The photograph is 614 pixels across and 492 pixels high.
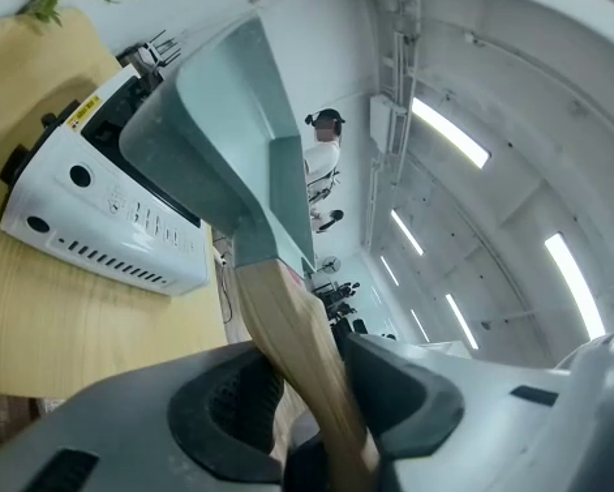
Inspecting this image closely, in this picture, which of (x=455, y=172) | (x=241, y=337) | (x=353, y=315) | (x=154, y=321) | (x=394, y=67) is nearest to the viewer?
(x=154, y=321)

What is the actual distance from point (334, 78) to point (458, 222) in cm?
337.4

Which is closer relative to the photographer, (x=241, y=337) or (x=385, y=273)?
(x=241, y=337)

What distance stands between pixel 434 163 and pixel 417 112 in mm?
1304

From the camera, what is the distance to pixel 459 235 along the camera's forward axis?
10.908ft

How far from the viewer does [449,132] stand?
1.722 metres

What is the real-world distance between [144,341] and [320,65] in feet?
11.456

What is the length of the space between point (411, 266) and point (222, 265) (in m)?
5.789

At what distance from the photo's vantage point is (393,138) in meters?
2.993

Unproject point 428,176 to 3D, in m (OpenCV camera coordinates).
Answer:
(2.252, -1.283, 3.203)

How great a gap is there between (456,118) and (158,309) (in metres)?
3.247

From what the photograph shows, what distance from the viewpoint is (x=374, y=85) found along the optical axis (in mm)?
2734

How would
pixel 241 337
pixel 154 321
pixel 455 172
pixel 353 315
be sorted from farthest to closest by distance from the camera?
pixel 353 315 → pixel 455 172 → pixel 241 337 → pixel 154 321

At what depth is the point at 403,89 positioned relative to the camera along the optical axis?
234.1 centimetres

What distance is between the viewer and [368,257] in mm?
6215

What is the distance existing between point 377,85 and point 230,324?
13.406ft

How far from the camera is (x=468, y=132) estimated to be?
1.860 meters

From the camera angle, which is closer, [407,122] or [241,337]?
[241,337]

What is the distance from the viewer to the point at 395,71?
2.128 metres

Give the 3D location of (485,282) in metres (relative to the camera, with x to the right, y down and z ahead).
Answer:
(3.465, 0.724, 3.016)

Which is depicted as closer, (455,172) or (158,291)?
(158,291)

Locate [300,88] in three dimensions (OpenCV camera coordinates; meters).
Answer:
(-0.104, -2.404, 2.515)

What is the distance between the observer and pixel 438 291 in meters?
4.866
